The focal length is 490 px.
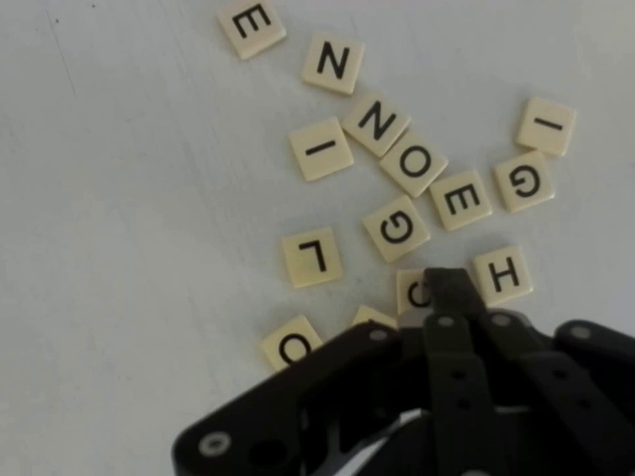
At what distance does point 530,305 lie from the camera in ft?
0.575

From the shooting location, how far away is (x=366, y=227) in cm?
17.5

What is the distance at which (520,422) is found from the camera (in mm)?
90

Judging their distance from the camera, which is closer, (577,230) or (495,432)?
(495,432)

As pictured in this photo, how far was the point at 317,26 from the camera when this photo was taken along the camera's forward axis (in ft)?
0.572

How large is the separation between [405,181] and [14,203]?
136 mm

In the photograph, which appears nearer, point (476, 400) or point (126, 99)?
point (476, 400)

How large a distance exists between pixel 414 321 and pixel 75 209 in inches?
4.93

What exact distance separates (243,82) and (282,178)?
0.036 metres

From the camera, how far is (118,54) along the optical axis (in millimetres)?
176

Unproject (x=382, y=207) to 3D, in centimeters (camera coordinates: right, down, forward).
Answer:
(2.4, -1.1, 17.3)

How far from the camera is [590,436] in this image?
0.075m

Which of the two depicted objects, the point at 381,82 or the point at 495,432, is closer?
the point at 495,432

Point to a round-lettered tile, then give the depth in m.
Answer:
[411, 292], 0.173 m

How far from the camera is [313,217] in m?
0.176

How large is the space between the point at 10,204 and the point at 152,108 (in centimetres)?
5.9

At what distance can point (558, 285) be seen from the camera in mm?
175

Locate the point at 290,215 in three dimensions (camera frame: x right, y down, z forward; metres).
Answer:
(-0.009, -0.008, 0.176)
